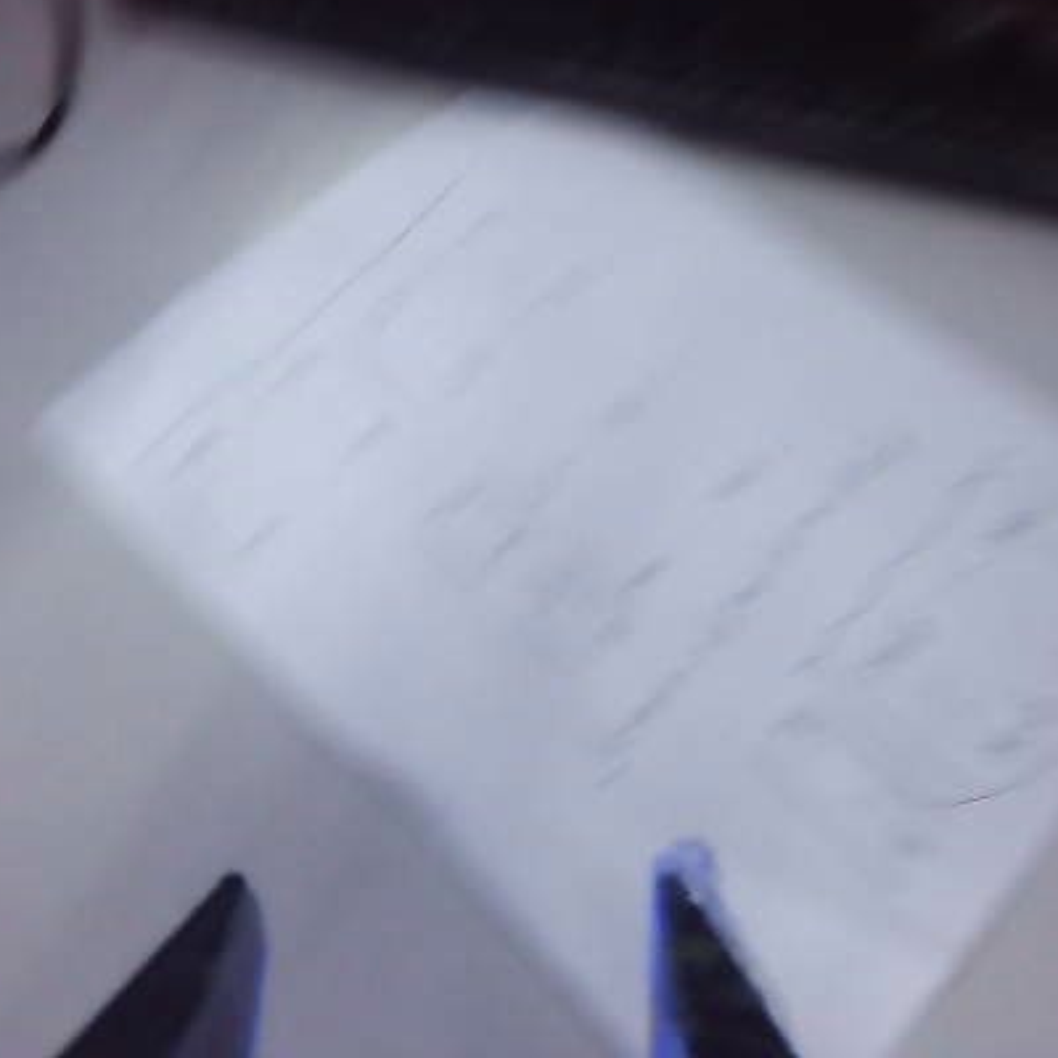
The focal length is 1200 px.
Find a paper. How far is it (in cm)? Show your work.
Location: (622, 530)
Endpoints: (221, 275), (1028, 860)
Span in the image = √((1028 - 221)² + (860 - 275)²) = 997 px
Real span ≈ 29.1 cm
Depth = focal length × real span / span in the image = 1200 × 29.1 / 997 = 35.0 cm
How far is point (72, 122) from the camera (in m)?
0.433
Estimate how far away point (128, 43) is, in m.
0.452
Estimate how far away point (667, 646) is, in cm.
32.5
